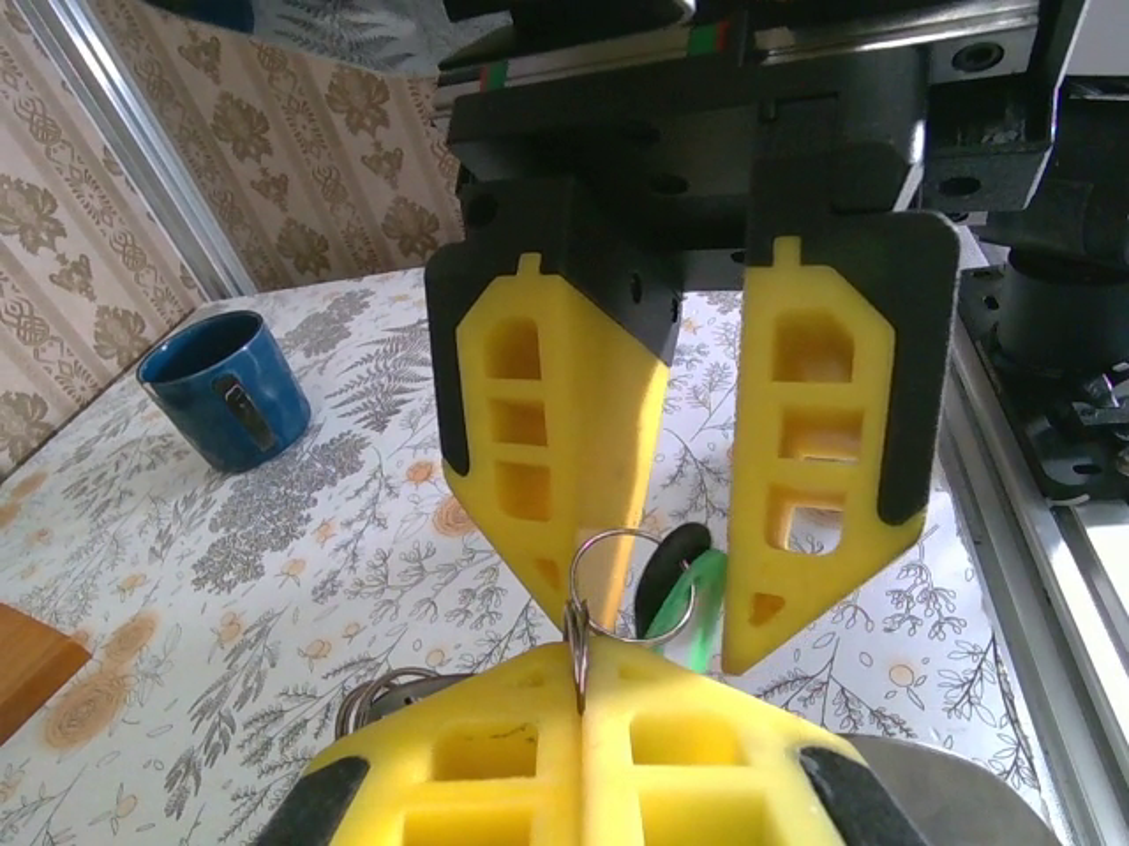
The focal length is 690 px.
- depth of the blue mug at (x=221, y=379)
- 17.3 inches
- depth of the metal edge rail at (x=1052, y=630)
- 10.4 inches
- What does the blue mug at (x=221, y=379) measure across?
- 3.2 inches
